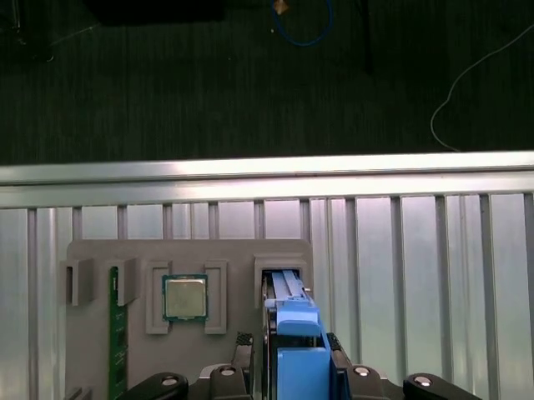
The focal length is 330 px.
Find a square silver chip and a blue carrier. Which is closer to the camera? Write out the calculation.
Square silver chip: pixel (184, 297), depth: about 26.3 cm
Blue carrier: pixel (294, 332), depth: about 13.4 cm
Depths: 13.4 < 26.3
Closer: blue carrier
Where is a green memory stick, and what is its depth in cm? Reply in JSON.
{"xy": [117, 332], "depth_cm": 25.9}
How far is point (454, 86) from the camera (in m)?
1.126
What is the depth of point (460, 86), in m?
1.127
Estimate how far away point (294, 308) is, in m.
0.147
